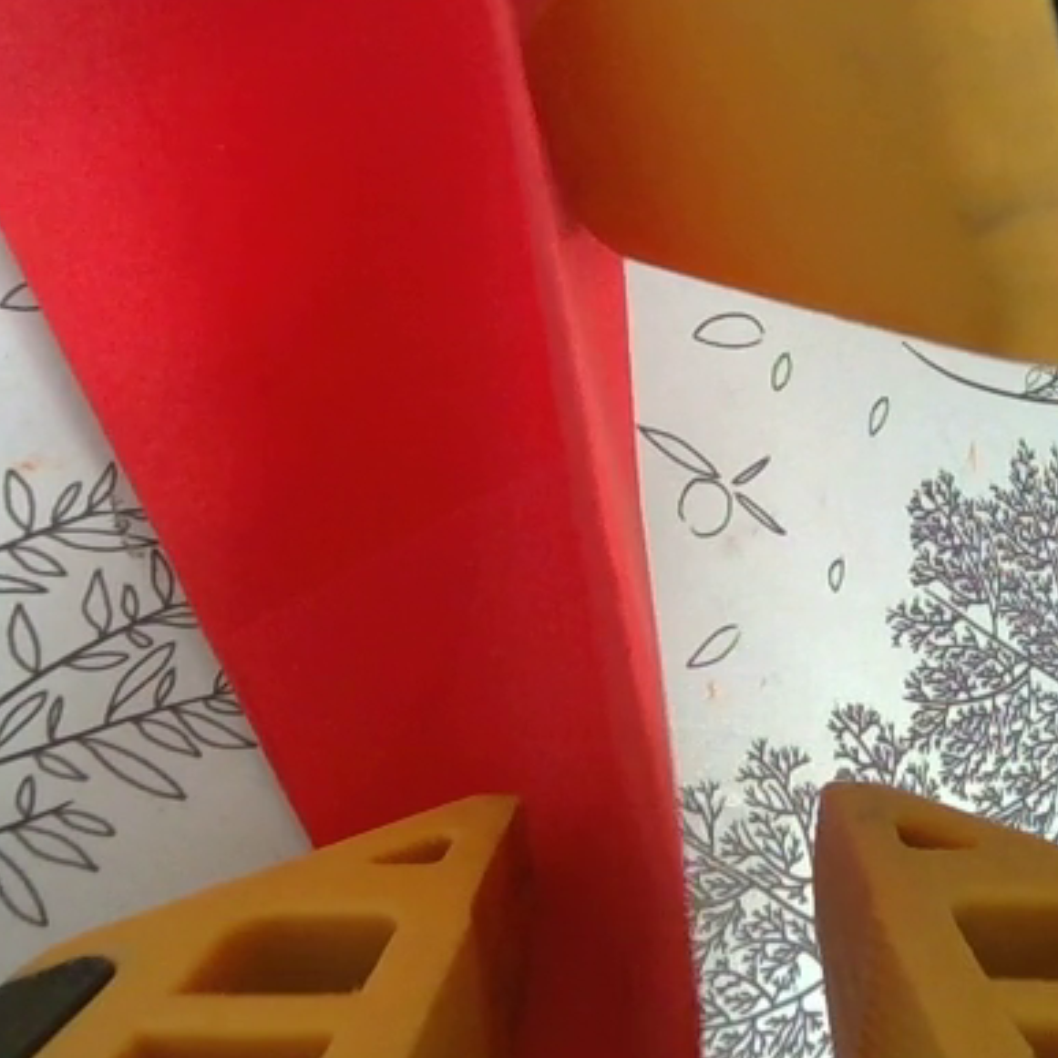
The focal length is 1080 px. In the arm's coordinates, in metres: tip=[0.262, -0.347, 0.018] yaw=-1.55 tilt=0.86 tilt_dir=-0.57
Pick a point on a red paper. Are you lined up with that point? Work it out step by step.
Red paper: at (209, 17)
Where the gripper would land, going straight down: (665, 840)
Gap right in the image ≈ -0.043 m
Gap up in the image ≈ 0.068 m
Image right, in the arm's axes = (cos(yaw), sin(yaw)) = (cos(-1.55), sin(-1.55)) = (0.021, -1.000)
Image up, in the arm's axes = (-sin(yaw), cos(yaw)) = (1.000, 0.021)
Move = gap right * image right + gap up * image up = -0.043 * (0.021, -1.000) + 0.068 * (1.000, 0.021) = (0.067, 0.044) m
Target = tip + move = (0.262, -0.347) + (0.067, 0.044) = (0.329, -0.303) m
Distance to move = sqrt(0.067^2 + 0.044^2) = 0.080 m
Lined up (within 0.02 m)? 0.080 >= 0.02, so no
